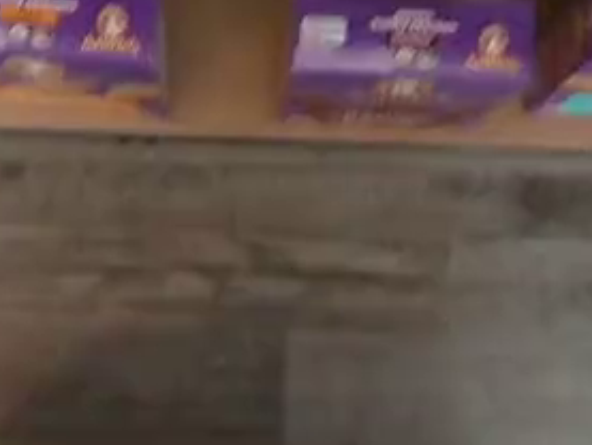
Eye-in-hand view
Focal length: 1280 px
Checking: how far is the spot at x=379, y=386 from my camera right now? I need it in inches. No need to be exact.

Maybe 39 inches.

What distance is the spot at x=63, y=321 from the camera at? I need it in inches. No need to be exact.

Approximately 39 inches.

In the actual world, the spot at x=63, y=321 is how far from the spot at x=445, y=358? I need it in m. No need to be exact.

Roughly 0.30 metres.

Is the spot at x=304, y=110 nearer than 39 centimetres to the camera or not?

no

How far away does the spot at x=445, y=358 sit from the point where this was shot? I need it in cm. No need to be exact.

About 100 centimetres from the camera.

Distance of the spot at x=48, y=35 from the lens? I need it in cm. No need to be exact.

Estimated at 72 centimetres.

